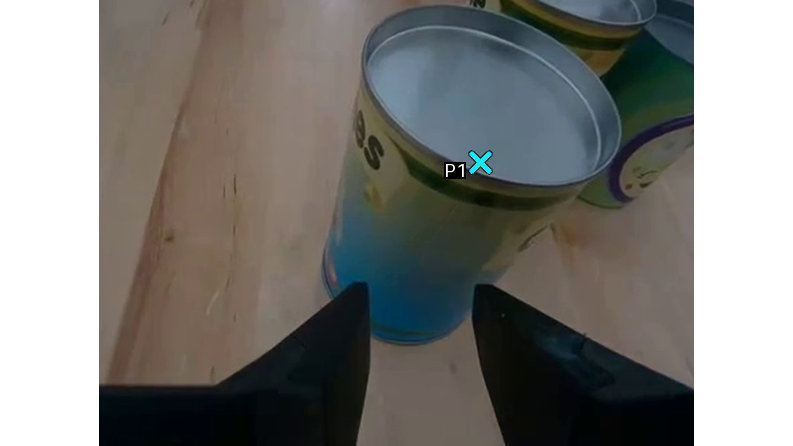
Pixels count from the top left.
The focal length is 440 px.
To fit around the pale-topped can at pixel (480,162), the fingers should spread 56mm.
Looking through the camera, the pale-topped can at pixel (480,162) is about 99mm away.
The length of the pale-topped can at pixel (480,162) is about 111mm.
